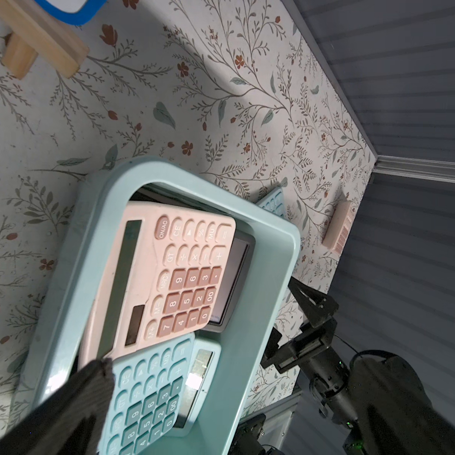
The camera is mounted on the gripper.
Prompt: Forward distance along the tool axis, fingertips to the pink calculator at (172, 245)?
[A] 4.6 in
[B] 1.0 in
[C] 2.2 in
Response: [A] 4.6 in

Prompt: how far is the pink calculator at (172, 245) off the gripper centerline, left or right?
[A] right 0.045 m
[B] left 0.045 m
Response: [B] left 0.045 m

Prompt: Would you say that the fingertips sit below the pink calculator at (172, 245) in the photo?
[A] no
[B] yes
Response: [B] yes

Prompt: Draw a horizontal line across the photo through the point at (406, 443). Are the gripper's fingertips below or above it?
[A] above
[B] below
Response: [A] above

